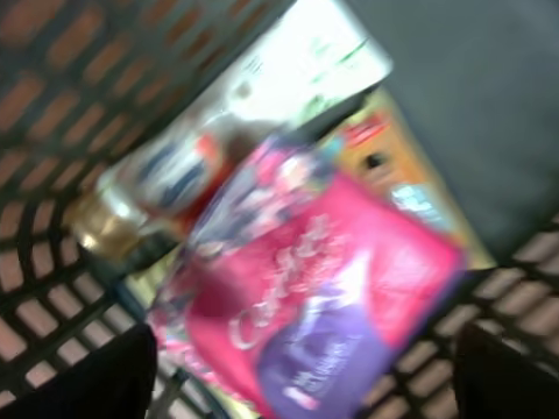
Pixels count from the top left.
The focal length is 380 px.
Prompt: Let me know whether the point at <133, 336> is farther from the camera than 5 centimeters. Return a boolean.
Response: True

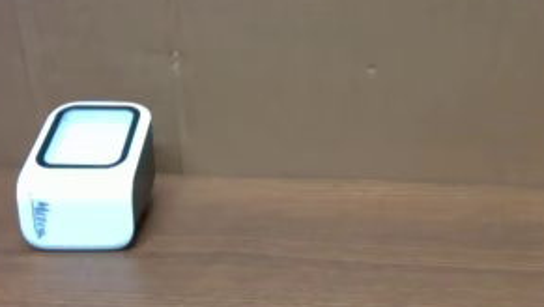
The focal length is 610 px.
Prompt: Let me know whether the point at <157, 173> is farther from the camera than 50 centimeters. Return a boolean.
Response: True

